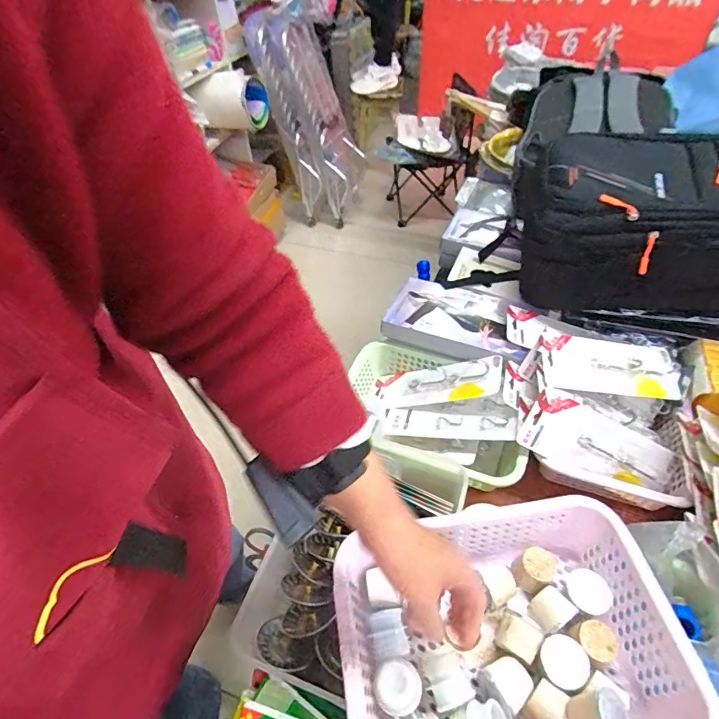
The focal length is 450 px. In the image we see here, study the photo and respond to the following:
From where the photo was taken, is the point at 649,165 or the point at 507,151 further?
the point at 507,151

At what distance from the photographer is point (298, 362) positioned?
318 mm

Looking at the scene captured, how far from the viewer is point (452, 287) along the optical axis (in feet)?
2.888

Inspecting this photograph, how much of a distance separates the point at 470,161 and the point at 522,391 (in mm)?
1667

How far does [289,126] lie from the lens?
201.0cm

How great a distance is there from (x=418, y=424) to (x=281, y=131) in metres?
1.786

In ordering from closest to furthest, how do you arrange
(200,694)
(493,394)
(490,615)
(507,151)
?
(490,615) → (493,394) → (200,694) → (507,151)

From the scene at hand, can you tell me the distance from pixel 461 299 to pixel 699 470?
44.6cm

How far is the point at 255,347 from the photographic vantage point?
0.322m

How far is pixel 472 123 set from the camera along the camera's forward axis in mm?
1923

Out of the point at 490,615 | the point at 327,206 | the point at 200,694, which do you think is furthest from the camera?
the point at 327,206

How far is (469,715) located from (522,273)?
76.5 centimetres

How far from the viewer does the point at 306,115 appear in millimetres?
1993

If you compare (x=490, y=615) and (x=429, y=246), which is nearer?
(x=490, y=615)

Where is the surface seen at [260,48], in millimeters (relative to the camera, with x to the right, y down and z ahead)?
(-413, -1298, 1864)

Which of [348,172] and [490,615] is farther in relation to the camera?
[348,172]

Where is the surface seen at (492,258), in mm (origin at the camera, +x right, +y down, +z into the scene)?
(290, -220, 968)

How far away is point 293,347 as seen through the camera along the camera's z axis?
1.041ft

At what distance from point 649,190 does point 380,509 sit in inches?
27.36

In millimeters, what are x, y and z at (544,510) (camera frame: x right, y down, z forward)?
(203, 166, 487)

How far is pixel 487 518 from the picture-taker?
0.479 m

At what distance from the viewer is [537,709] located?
0.407 m

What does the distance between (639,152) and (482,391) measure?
0.519 meters
